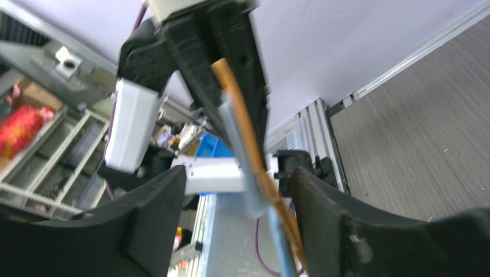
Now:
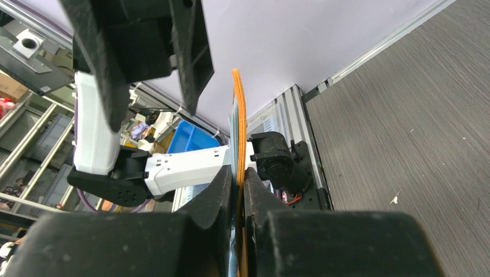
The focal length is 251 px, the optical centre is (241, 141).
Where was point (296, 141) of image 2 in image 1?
[321, 157]
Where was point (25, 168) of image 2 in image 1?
[61, 174]
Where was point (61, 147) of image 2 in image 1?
[93, 154]
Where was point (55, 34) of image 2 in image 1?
[91, 55]
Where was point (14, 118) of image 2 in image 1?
[53, 127]
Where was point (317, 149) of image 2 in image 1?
[342, 166]
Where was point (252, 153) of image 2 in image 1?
[277, 170]
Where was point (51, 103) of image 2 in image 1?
[85, 114]
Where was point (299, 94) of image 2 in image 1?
[323, 108]
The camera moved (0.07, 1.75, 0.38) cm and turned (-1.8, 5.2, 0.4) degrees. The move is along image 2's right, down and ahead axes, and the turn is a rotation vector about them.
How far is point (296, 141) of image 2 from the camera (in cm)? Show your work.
Same point in image 1: (321, 157)
Lens distortion: small
Corrected for the turn = (321, 157) rotated by (1.8, -5.2, -0.4) degrees = (297, 148)
Disparity in y = 148 − 141 = 7 px, too small to triangulate
Depth ≈ 59.7 cm
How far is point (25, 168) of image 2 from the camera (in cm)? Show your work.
Same point in image 1: (61, 174)
Lens distortion: small
Corrected for the turn = (61, 174) rotated by (1.8, -5.2, -0.4) degrees = (25, 170)
Disparity in y = 170 − 168 = 2 px, too small to triangulate
Depth ≈ 314.2 cm
